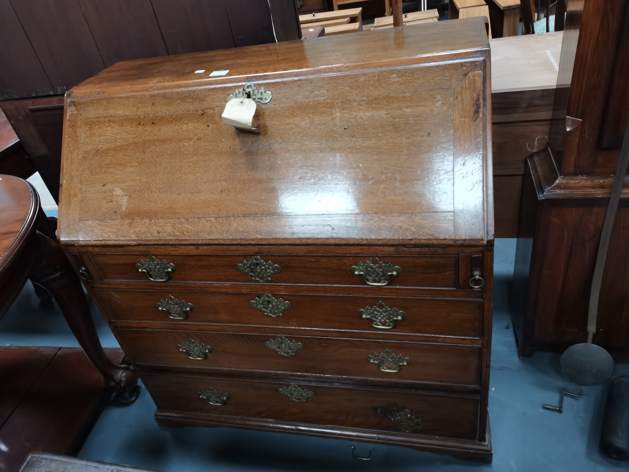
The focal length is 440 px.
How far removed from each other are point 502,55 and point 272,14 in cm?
97

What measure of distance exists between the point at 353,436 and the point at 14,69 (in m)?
1.90

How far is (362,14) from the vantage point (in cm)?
475

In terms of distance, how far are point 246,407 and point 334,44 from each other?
1.26 metres

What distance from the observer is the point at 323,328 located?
49.6 inches

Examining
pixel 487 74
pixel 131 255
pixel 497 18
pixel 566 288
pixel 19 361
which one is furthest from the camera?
pixel 497 18

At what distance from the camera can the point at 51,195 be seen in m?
2.47

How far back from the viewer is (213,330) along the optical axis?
136 centimetres

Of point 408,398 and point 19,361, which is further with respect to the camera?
point 19,361

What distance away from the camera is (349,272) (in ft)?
3.61

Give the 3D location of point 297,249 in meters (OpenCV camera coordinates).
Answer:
(-0.04, 0.03, 1.08)

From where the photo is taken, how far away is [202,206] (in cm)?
116

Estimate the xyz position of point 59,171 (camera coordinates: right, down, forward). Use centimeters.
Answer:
(-118, -30, 205)

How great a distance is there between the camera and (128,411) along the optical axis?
1.85m

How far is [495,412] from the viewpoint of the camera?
1613 mm

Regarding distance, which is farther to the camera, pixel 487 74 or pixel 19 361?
pixel 19 361

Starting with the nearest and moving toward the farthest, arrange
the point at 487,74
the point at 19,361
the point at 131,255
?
1. the point at 487,74
2. the point at 131,255
3. the point at 19,361

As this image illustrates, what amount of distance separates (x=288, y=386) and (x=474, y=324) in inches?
25.8

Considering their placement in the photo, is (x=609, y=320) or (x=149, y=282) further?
(x=609, y=320)

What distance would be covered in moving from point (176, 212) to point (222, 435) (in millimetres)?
995

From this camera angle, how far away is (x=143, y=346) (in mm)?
1488

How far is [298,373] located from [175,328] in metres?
0.41

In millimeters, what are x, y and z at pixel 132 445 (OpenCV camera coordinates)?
(-707, 812, 1726)
